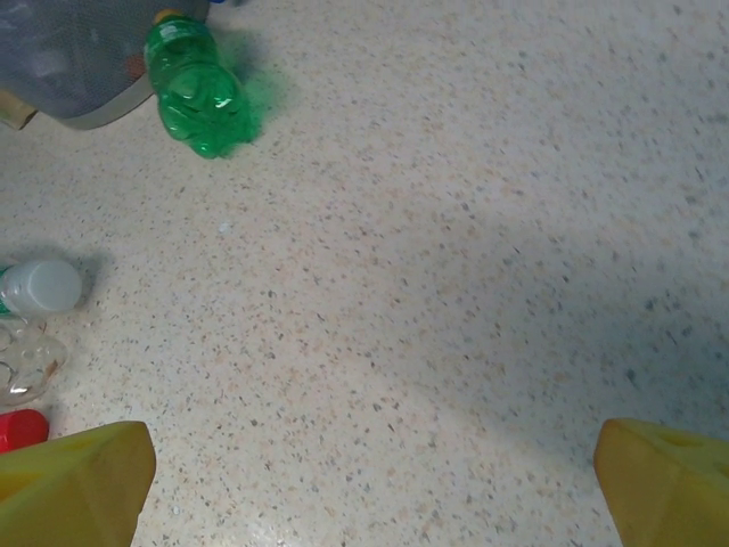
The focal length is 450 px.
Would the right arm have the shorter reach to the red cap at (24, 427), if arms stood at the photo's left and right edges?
No
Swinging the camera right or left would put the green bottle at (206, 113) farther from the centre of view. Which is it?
Right
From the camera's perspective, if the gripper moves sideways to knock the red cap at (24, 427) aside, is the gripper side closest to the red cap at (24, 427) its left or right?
Left
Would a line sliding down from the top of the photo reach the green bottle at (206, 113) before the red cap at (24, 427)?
Yes
